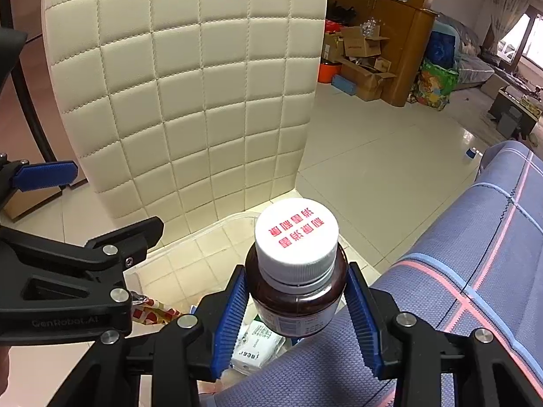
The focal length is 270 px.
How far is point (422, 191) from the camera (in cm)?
139.9
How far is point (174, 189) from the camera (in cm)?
40.3
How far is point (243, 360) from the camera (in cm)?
30.6
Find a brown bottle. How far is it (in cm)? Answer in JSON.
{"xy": [295, 262], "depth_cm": 8.3}
